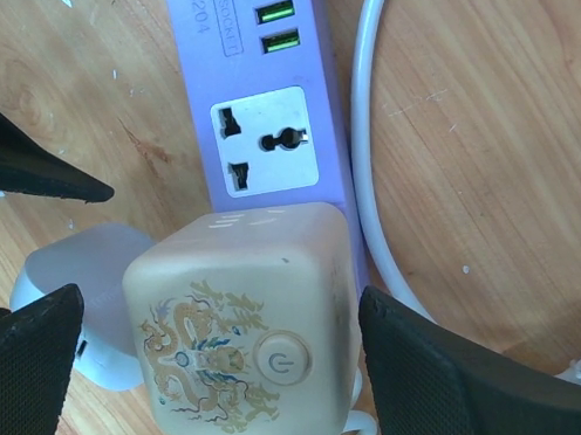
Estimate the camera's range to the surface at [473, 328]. around 20.9 cm
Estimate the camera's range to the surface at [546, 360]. around 20.7 cm
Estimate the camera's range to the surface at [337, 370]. around 12.7 cm
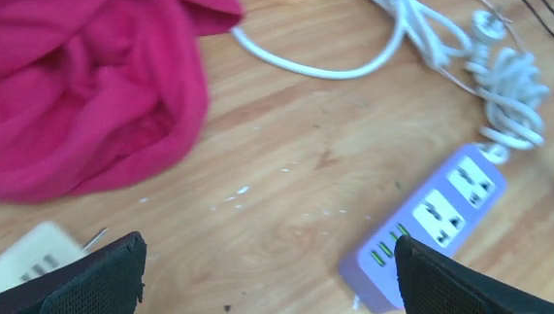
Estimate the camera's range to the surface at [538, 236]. around 37.3 cm
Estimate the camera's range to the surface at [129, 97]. around 26.9 cm
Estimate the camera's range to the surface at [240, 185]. around 30.8 cm
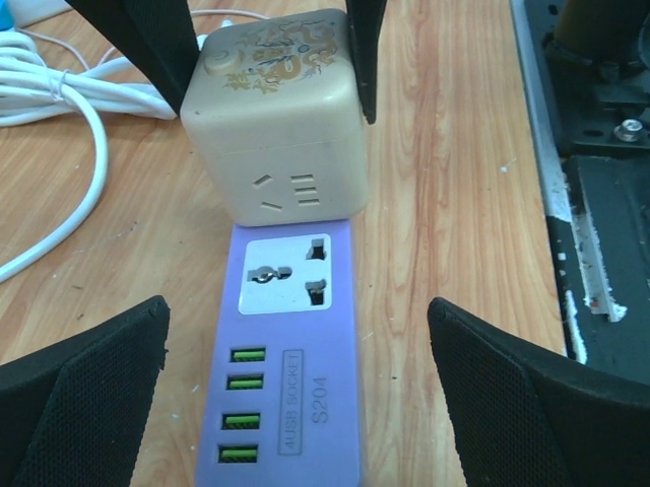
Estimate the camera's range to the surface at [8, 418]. around 6.6 cm
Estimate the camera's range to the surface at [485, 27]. around 35.7 cm
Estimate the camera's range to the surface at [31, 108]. around 29.6 cm
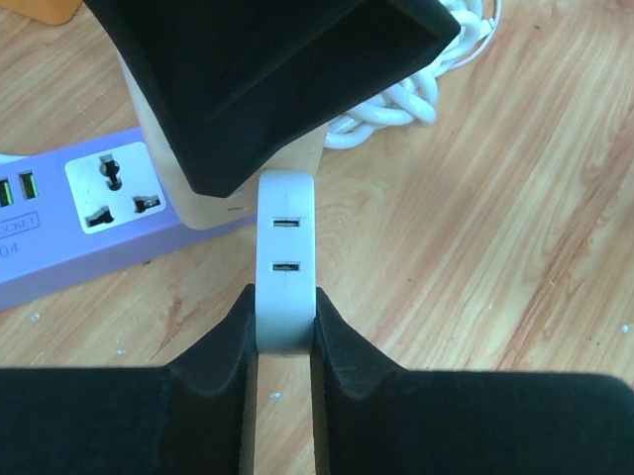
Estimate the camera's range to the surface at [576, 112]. around 27.1 cm
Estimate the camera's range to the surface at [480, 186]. around 24.2 cm
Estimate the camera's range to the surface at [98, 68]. around 21.7 cm
